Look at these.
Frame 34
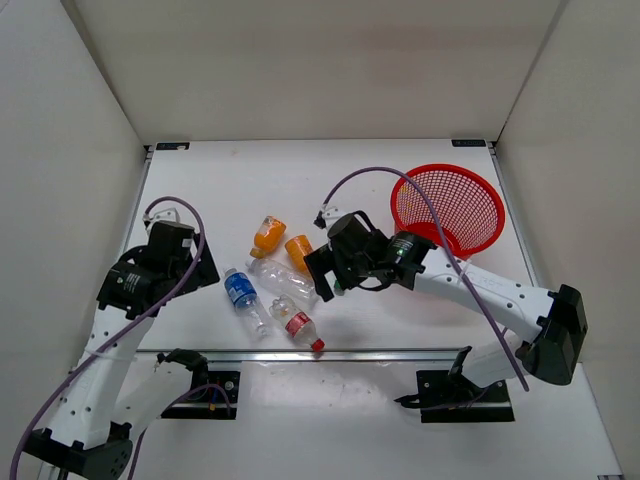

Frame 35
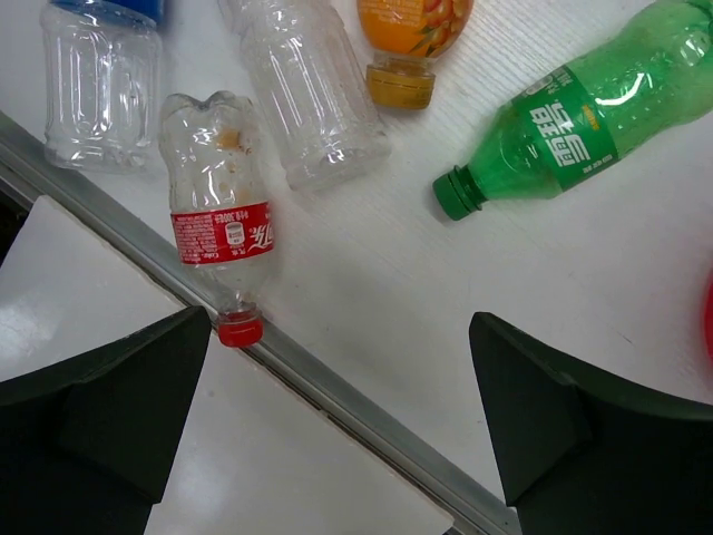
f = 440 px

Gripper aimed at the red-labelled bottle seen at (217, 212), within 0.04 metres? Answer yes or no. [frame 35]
No
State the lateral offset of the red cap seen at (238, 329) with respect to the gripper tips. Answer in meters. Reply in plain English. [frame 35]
The sideways correction needed to align the end effector with the red cap seen at (238, 329) is 0.075 metres to the left.
